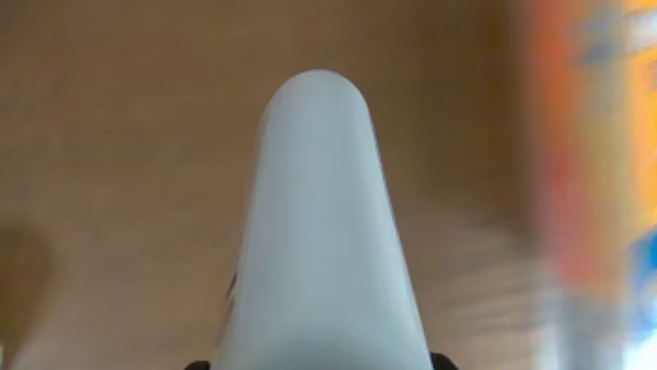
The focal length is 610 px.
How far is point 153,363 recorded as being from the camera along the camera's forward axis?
29.1cm

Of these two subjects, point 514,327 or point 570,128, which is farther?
point 514,327

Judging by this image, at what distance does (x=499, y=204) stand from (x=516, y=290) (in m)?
0.05

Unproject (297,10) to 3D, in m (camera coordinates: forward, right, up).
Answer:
(0.268, -0.014, 0.078)

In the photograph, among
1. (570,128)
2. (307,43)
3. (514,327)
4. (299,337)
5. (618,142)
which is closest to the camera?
(299,337)

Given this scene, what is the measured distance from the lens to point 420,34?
0.28m

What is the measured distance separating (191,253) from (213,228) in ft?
0.05

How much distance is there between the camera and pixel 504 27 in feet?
0.92

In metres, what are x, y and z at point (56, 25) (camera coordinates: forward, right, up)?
(0.258, -0.117, 0.069)

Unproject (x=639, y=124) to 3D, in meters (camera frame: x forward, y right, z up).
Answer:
(0.206, 0.106, 0.021)

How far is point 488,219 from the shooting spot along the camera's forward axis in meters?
0.30

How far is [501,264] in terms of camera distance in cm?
30.3

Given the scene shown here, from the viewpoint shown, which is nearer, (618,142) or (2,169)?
(618,142)

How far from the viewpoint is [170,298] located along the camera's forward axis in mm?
286

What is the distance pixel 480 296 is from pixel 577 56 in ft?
0.42

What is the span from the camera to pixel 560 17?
0.24 metres

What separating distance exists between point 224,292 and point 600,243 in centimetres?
16.6

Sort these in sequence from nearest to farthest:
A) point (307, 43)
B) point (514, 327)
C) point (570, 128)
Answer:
1. point (570, 128)
2. point (307, 43)
3. point (514, 327)

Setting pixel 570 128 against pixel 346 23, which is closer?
pixel 570 128

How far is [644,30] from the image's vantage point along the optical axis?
0.641 ft

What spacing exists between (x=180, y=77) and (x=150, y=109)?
0.064 feet

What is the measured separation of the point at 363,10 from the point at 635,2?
11.6cm

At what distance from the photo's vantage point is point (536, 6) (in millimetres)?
259
